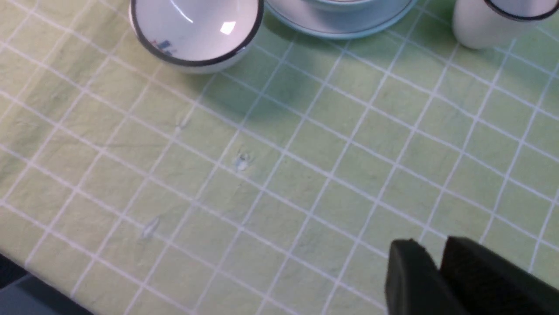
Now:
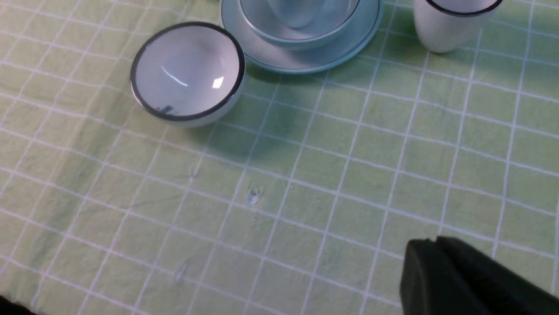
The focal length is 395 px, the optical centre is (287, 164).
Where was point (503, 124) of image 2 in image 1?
[512, 138]
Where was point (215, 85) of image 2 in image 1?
[223, 30]
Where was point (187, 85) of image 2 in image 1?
[192, 21]
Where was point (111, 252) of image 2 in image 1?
[77, 192]
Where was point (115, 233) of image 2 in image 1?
[85, 171]
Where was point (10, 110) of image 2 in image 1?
out of view
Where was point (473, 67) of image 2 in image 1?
[499, 71]
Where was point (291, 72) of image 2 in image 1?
[309, 34]
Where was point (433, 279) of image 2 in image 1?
on the gripper
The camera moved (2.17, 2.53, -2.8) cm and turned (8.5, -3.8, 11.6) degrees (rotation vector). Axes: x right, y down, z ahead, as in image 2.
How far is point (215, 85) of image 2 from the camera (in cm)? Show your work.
Same point in image 1: (223, 30)
Lens distortion: small
With the camera's turn undone = (223, 30) rotated by (-8.5, 3.8, -11.6) degrees = (233, 105)
Disparity in y = 105 - 85 = 20 px
Pixels from centre = 105 - 164 = -59 px
Depth = (focal length · move down - pixels from centre · move ahead) / disparity = (395 · 2.53 - (-59) · (-2.8)) / 20 = (999.35 - 165.2) / 20 = 834.15 / 20 = 41.7 cm
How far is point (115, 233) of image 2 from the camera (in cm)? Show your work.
Same point in image 1: (85, 171)
Lens distortion: small
With the camera's turn undone = (85, 171) rotated by (-8.5, 3.8, -11.6) degrees = (124, 266)
Disparity in y = 266 - 233 = 33 px
Pixels from centre = 266 - 164 = 102 px
Depth = (focal length · move down - pixels from centre · move ahead) / disparity = (395 · 2.53 - 102 · (-2.8)) / 33 = (999.35 - (-285.6)) / 33 = 1284.95 / 33 = 38.9 cm
